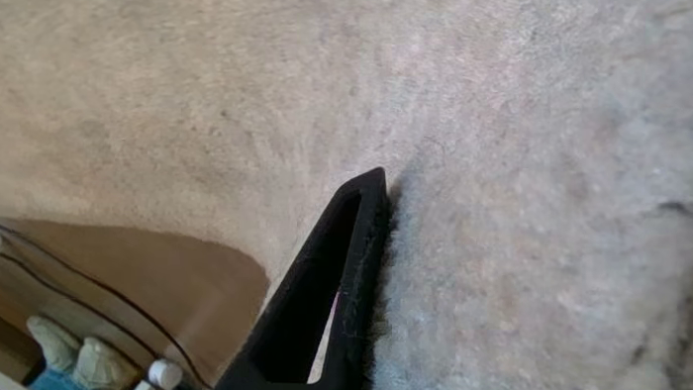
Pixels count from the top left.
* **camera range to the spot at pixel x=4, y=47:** 456mm
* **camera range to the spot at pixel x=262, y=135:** 363mm
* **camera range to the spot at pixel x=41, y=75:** 460mm
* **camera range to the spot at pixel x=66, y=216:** 725mm
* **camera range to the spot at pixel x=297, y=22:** 269mm
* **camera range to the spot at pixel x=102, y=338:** 1385mm
